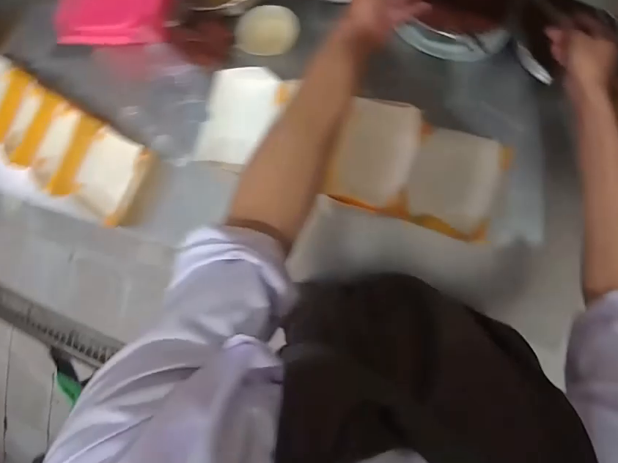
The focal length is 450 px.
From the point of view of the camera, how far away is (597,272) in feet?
1.353

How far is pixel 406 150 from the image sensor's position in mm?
615

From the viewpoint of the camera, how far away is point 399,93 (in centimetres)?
76.4

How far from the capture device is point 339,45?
46.6 centimetres

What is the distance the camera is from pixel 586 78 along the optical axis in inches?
16.22

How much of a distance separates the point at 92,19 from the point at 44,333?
5.073ft

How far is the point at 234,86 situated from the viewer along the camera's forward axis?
682 mm

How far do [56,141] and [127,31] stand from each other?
0.759 ft

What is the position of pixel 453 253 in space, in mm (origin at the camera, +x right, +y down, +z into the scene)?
(430, 67, 1294)

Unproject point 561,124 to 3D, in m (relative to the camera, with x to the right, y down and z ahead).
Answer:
(0.417, -0.177, 0.648)

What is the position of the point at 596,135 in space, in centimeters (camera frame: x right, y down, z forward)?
(31.1, -10.4, 40.9)

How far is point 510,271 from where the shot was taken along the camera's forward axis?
0.793 metres

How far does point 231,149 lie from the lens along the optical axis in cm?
69.7

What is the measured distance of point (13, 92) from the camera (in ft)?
2.413
